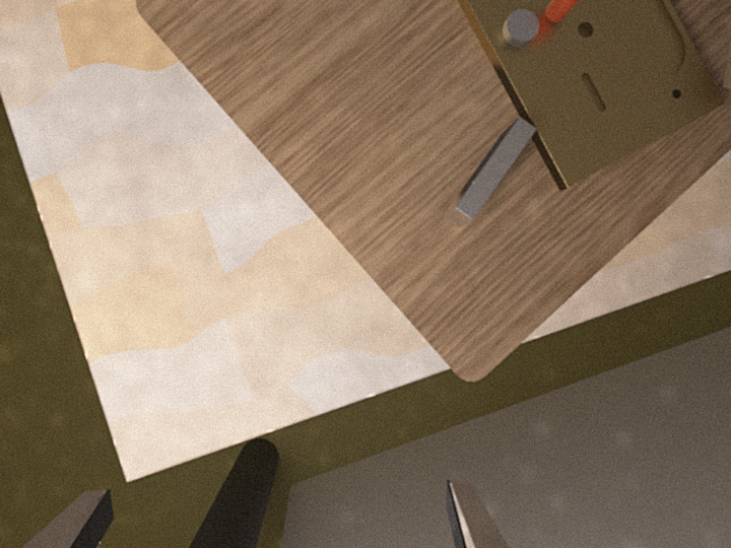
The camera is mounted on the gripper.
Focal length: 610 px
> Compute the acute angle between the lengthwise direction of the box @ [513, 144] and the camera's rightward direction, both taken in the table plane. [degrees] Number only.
54
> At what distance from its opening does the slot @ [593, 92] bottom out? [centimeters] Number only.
0.4
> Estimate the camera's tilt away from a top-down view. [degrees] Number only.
5
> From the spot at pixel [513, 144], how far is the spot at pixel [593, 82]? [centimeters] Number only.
10.3
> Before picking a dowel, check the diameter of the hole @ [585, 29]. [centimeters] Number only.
1.4
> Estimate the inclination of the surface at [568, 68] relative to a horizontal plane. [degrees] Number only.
0
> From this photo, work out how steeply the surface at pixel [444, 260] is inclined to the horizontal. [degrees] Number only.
0
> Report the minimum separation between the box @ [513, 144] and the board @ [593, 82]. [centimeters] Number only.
1.3
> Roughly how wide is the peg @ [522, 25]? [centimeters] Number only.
2.6
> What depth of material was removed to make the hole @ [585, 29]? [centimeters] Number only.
0.9
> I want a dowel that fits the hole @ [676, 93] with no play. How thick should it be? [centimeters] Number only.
0.8
